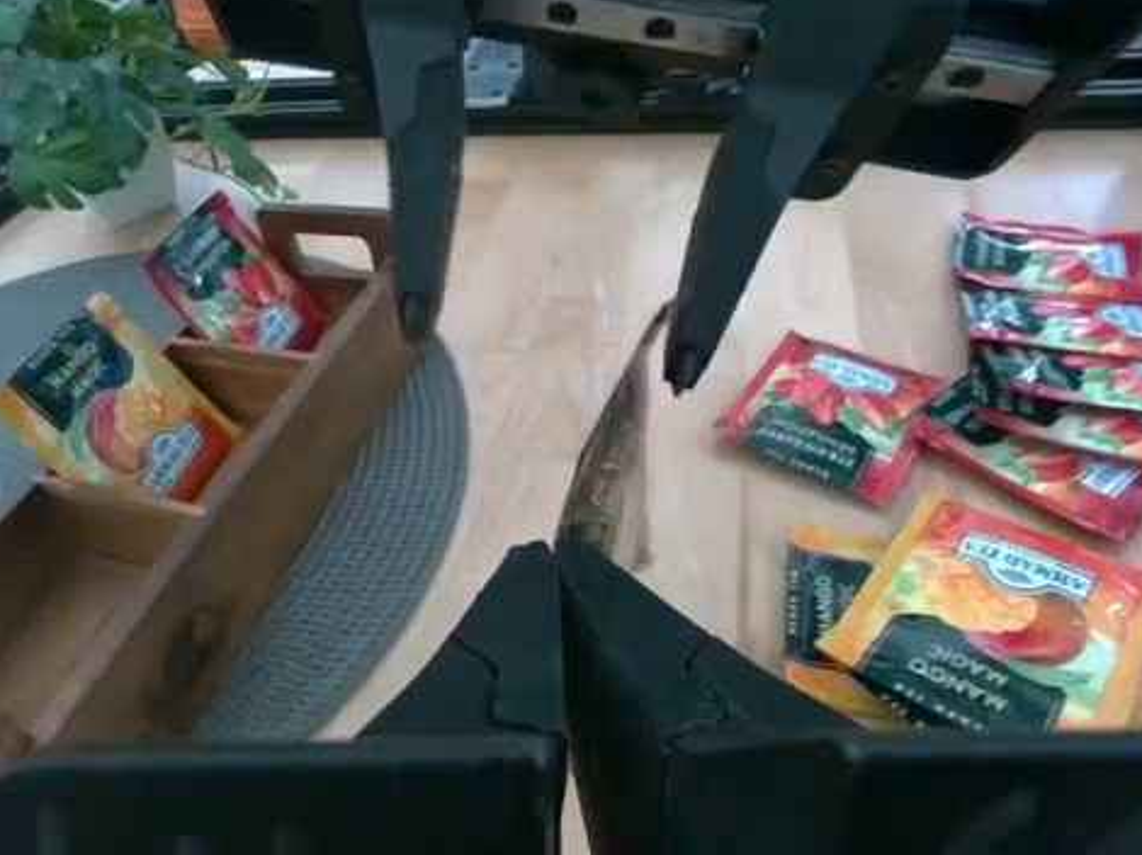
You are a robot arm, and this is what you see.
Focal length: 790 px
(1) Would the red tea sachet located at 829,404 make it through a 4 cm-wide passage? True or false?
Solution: False
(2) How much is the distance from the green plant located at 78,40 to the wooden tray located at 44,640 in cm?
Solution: 36.4 cm
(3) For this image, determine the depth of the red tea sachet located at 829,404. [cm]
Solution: 30.1 cm
